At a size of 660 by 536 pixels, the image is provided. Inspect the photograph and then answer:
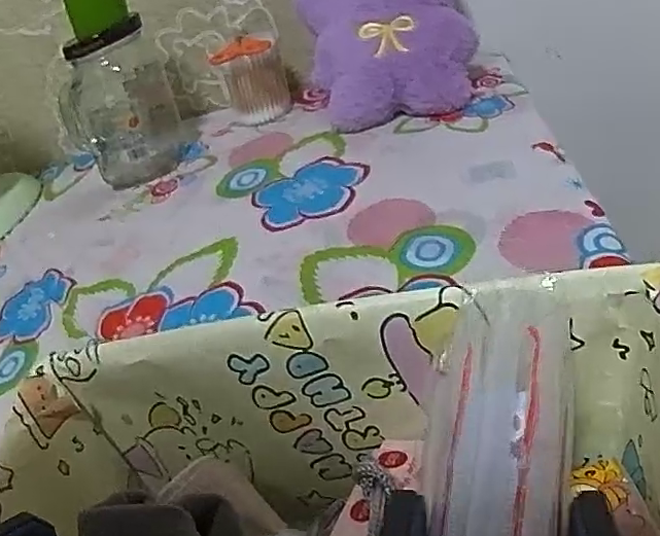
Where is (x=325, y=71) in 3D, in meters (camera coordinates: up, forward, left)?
(0.161, 0.507, 0.009)

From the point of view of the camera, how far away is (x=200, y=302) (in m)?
0.368

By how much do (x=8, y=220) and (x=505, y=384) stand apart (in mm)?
580

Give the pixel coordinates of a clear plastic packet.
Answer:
[495, 467]

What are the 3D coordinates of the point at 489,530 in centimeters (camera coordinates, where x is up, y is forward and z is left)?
(-4.6, 10.3, -2.7)

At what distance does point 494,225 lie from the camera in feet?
1.162

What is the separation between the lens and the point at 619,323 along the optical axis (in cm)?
15.6

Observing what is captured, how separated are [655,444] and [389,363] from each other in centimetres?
7.4

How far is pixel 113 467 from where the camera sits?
0.651ft

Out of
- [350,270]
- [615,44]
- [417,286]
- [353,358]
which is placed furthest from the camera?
[615,44]

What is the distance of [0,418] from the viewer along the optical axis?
34.0cm

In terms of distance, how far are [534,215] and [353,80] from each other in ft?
0.674

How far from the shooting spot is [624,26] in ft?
1.925

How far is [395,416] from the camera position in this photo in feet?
0.588

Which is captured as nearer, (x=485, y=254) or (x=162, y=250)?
(x=485, y=254)

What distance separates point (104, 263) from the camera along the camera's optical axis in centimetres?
44.7

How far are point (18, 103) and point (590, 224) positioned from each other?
2.027ft

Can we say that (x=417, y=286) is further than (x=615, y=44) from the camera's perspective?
No
